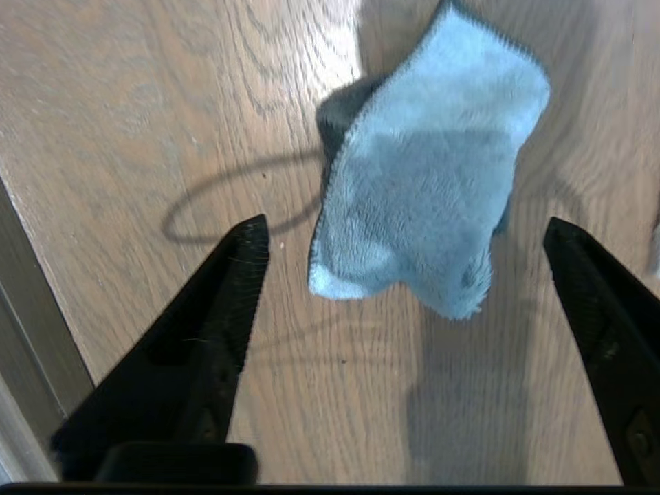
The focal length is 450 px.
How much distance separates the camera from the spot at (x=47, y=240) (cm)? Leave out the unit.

30.6

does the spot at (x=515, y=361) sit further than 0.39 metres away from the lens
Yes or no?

no

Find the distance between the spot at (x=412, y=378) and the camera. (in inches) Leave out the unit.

12.6

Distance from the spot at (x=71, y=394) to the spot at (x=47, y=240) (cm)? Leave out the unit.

11.5

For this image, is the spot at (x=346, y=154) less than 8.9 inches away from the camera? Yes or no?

yes

